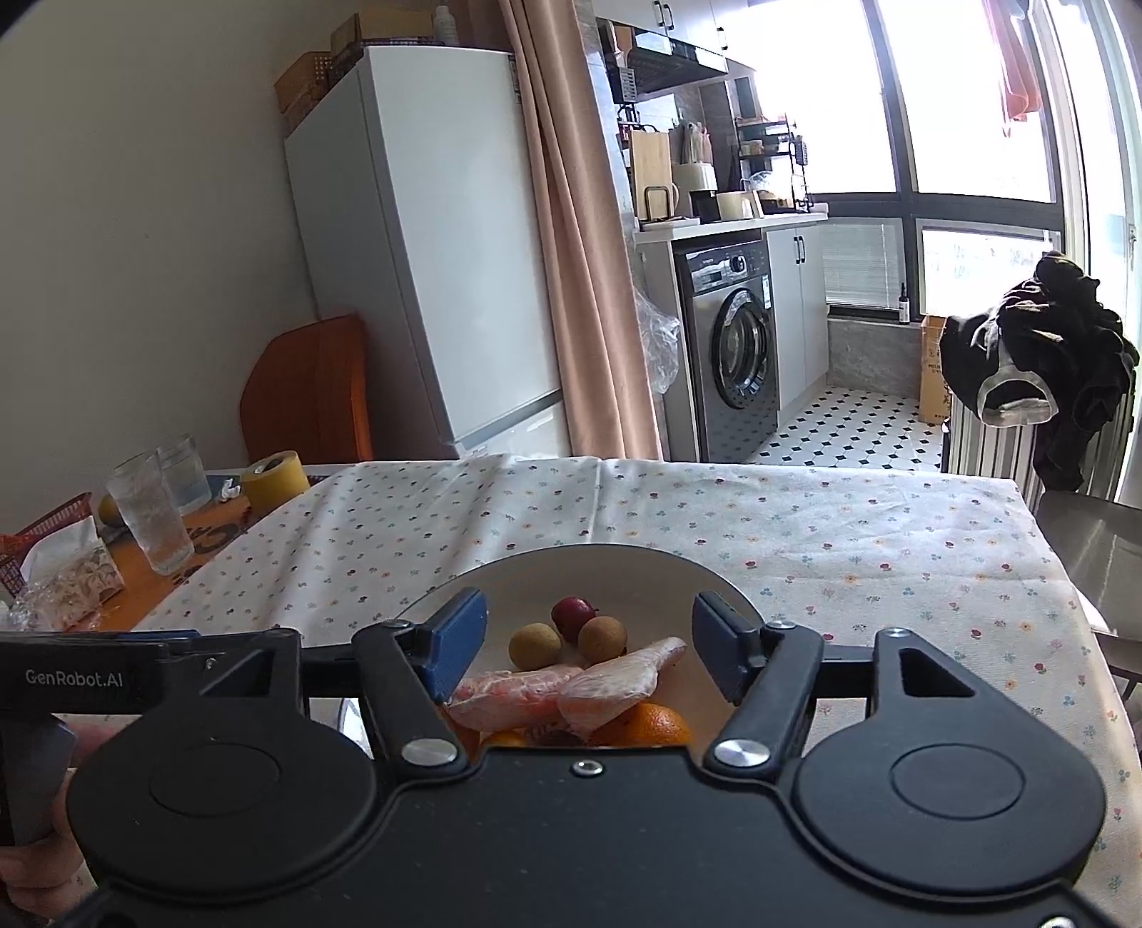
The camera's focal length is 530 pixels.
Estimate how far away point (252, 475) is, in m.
0.53
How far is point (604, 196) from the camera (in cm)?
115.4
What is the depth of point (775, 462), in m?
1.94
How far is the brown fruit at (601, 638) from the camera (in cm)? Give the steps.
Physical size ≈ 2.6 cm
Endpoints: (578, 646), (626, 630)
Apparent size = √((626 - 578)² + (646 - 630)²) = 51 px
Distance from the camera = focal length · physical size / apparent size = 530 · 2.6 / 51 = 27.0 cm
